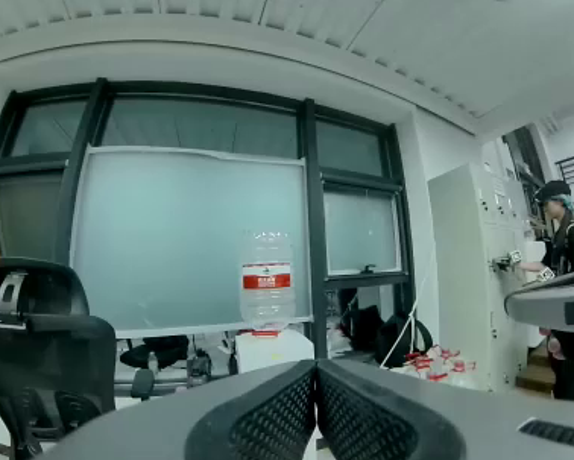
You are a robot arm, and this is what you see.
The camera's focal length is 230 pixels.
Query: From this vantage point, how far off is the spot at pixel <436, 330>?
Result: 145 centimetres
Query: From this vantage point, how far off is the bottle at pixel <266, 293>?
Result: 86 centimetres
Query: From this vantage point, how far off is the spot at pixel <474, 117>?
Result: 214 centimetres
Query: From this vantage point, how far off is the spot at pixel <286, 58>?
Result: 147 centimetres
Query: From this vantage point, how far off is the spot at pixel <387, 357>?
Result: 136 centimetres
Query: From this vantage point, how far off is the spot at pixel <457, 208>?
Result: 140 centimetres
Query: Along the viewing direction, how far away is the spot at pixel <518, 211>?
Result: 144 centimetres
